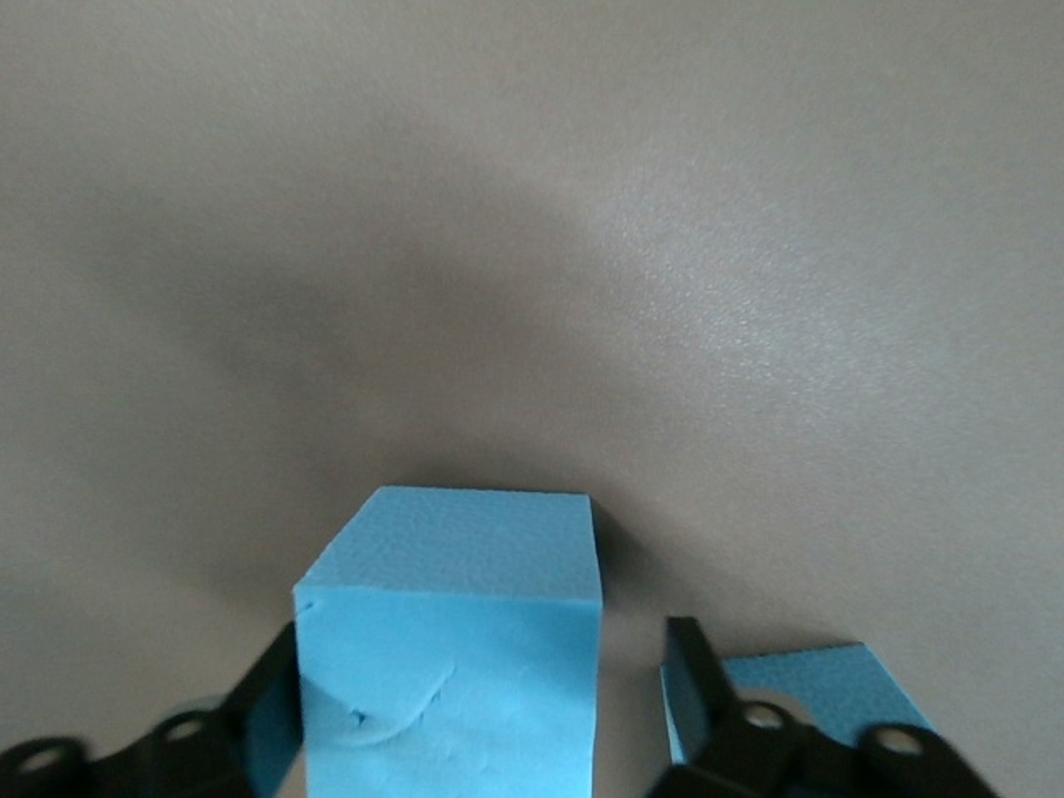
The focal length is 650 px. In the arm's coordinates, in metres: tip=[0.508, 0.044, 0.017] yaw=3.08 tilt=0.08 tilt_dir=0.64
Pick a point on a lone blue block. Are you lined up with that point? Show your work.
Lone blue block: pixel (449, 647)
Where the gripper would land: (493, 635)
Gap right in the image ≈ -0.003 m
Gap up in the image ≈ 0.022 m
Image right, in the arm's axes = (cos(yaw), sin(yaw)) = (cos(3.08), sin(3.08)) = (-0.998, 0.062)
Image up, in the arm's axes = (-sin(yaw), cos(yaw)) = (-0.062, -0.998)
Move = gap right * image right + gap up * image up = -0.003 * (-0.998, 0.062) + 0.022 * (-0.062, -0.998) = (0.002, -0.022) m
Target = tip + move = (0.508, 0.044) + (0.002, -0.022) = (0.510, 0.022) m
Length of the move = sqrt(0.002^2 + (-0.022)^2) = 0.022 m
Lined up (within 0.02 m)? 0.022 >= 0.02, so no
